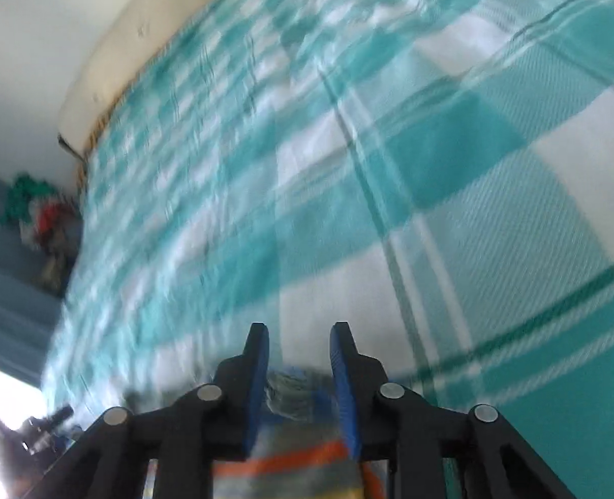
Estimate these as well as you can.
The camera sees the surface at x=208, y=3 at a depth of eighty-six centimetres.
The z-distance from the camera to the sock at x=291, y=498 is twelve centimetres.
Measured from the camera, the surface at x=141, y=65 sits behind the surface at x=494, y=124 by eighty-seven centimetres.
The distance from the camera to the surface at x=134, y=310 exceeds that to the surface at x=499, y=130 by twenty-four centimetres.
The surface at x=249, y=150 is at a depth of thirty-six centimetres.
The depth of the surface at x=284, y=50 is forty-nine centimetres.
